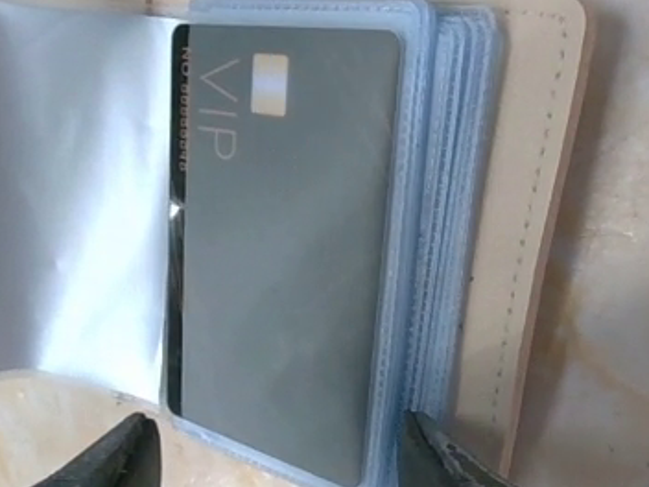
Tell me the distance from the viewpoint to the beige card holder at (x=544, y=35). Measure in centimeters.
Depth: 12.4cm.
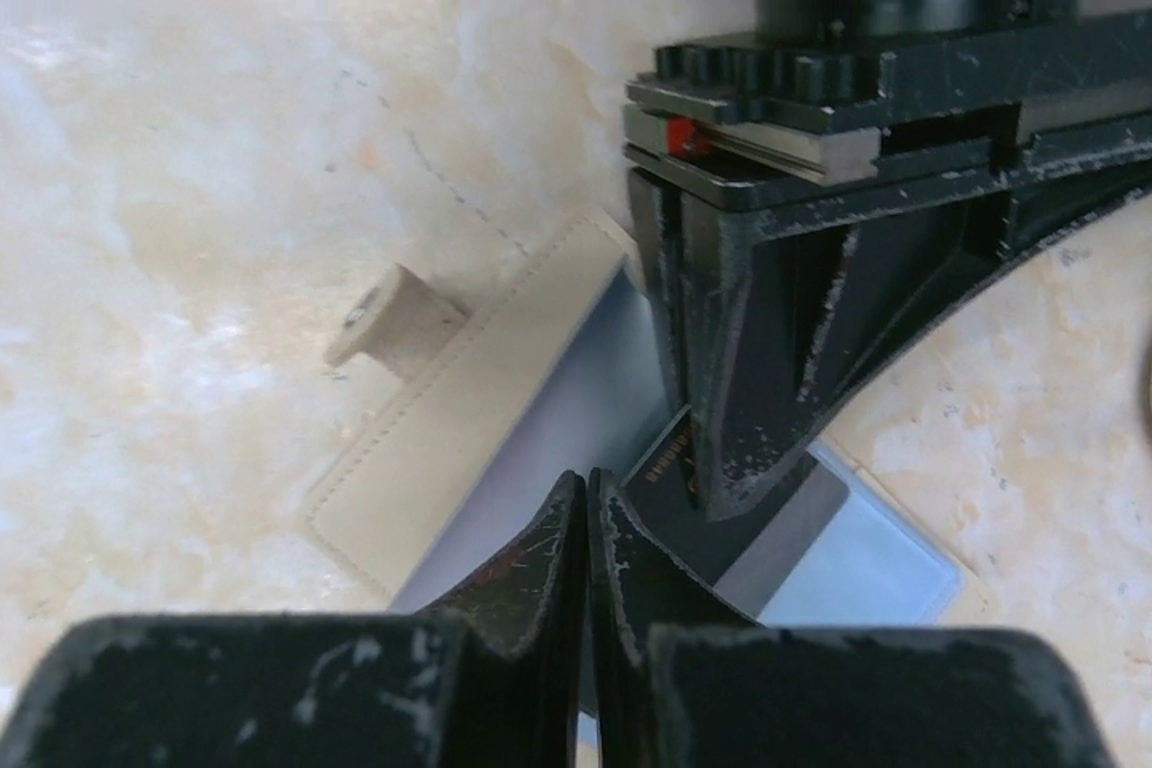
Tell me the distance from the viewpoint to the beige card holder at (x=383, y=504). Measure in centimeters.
Depth: 16.7cm.
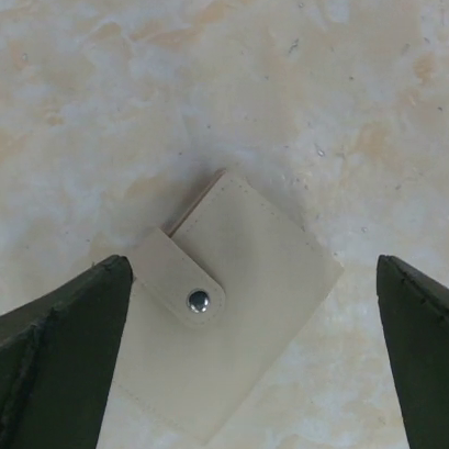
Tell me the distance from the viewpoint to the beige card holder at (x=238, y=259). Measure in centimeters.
Depth: 20.7cm.
